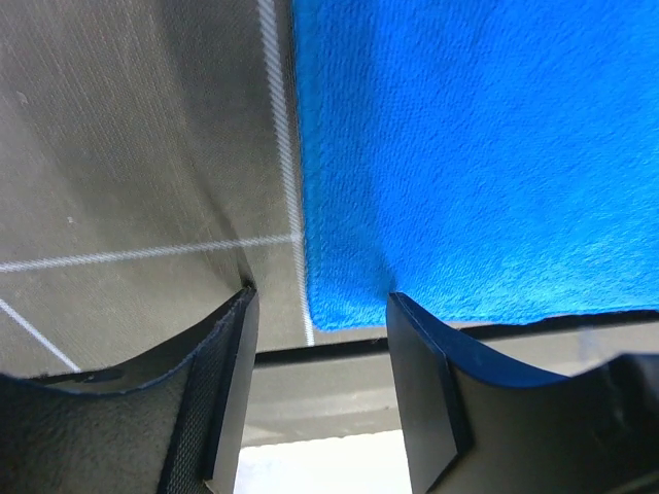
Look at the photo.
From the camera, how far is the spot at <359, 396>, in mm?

~224 mm

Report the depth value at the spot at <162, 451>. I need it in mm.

~65 mm

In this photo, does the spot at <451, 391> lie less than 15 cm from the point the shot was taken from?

yes

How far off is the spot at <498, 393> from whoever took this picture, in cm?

~5.5 cm

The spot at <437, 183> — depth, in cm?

~11.8 cm

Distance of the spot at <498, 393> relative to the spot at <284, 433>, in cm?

~22.7 cm

